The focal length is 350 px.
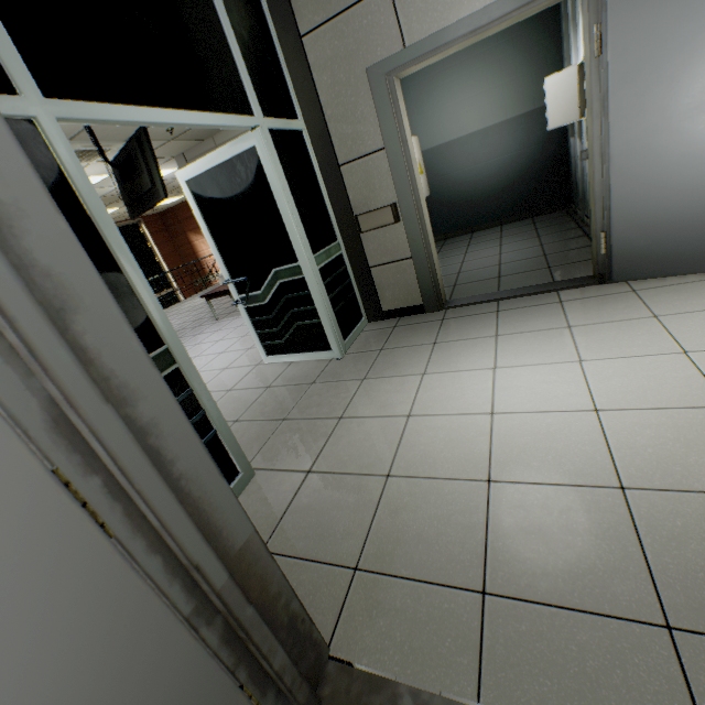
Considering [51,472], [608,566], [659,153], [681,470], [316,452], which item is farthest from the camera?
[659,153]

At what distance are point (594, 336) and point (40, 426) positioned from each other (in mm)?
2828

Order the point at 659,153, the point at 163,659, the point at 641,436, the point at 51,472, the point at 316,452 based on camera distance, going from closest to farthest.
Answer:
the point at 51,472
the point at 163,659
the point at 641,436
the point at 316,452
the point at 659,153

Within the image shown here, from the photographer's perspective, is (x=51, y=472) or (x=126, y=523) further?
(x=126, y=523)

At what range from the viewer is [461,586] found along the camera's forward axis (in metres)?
1.27

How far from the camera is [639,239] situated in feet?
8.91

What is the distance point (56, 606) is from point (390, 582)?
1.13m

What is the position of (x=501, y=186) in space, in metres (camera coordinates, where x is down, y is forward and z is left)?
(-2.89, 6.15, -2.60)

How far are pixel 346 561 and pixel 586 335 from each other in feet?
7.03

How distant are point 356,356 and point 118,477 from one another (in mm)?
2704

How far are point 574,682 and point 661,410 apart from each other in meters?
1.29

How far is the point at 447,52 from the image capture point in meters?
2.72

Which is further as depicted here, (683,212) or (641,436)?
(683,212)

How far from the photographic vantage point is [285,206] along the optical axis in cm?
282

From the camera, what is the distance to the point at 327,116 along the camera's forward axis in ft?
10.4

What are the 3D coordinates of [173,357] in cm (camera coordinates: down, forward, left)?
(3, 182, 92)

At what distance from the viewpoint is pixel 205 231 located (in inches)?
130

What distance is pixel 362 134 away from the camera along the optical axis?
3.15 metres

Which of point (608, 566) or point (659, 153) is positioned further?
point (659, 153)

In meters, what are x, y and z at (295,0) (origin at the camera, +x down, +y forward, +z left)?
(-2.84, 2.84, 0.46)

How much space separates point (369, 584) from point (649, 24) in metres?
3.51

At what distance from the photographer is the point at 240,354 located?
449cm

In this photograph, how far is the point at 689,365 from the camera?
6.19 feet
